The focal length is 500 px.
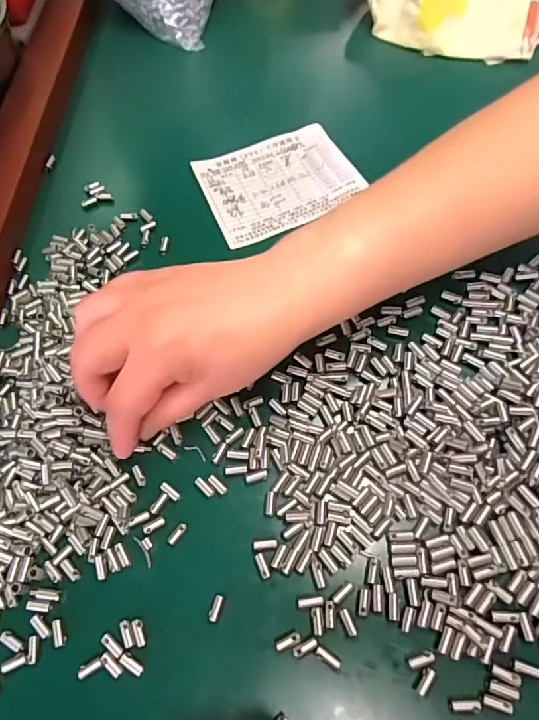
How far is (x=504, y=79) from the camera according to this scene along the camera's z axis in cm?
45.6

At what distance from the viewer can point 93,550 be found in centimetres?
25.4

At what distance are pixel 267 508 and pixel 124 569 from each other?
0.082m

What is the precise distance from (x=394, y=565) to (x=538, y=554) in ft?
0.226

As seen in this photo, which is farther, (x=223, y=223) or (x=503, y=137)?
(x=223, y=223)

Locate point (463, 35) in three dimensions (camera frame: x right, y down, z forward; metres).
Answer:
(0.155, -0.264, 0.442)

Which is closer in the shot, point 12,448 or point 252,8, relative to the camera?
point 12,448

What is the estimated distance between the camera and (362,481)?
0.921ft

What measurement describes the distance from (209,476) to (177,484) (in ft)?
0.061

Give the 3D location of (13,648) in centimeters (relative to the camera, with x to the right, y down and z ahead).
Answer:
(-12.9, 14.6, 23.1)

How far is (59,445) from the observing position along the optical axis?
0.265 meters

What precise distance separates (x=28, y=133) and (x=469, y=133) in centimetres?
33.0

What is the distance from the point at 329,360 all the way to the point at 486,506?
11.6 centimetres

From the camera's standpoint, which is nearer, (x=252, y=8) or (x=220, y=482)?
(x=220, y=482)

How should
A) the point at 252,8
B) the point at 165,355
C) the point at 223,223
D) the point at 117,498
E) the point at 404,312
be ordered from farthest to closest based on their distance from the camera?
the point at 252,8
the point at 223,223
the point at 404,312
the point at 117,498
the point at 165,355

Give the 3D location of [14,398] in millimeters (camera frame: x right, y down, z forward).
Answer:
(-161, 25, 294)

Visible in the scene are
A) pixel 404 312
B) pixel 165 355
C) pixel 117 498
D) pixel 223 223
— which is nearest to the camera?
pixel 165 355

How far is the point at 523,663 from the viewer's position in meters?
0.242

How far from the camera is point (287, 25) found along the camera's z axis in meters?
0.490

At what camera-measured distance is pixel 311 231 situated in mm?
260

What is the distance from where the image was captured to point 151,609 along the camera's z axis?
0.802 feet

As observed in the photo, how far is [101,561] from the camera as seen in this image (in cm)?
25.2

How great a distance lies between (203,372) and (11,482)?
0.131 meters
